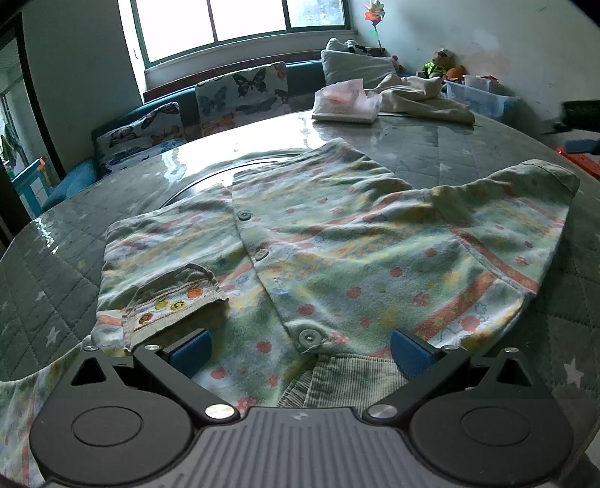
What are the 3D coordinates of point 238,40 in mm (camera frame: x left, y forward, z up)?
(593, 1925, 2070)

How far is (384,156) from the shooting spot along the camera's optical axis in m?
0.339

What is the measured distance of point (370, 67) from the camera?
1610 millimetres

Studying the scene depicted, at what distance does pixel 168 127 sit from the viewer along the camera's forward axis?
144.9 centimetres

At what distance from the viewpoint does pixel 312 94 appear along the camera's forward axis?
171.7cm

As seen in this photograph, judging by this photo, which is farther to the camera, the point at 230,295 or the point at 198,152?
the point at 198,152

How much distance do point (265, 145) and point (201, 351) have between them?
376mm

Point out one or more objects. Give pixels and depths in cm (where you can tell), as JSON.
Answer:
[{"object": "quilted table", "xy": [49, 285]}, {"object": "collar", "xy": [349, 379], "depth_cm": 13.5}]

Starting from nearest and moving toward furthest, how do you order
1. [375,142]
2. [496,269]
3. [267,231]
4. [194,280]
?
1. [496,269]
2. [194,280]
3. [267,231]
4. [375,142]

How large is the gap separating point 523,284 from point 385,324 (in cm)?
11.3

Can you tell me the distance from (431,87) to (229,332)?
62.3 cm

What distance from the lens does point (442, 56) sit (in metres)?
1.365

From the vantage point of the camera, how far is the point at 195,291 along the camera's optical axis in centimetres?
20.3

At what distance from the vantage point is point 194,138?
62.09 inches

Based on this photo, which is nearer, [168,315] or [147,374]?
[147,374]

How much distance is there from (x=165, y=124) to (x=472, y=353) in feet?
6.082

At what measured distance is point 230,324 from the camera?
0.547ft

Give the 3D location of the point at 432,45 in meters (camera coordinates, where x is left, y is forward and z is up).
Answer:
(-0.974, 1.433, 1.627)
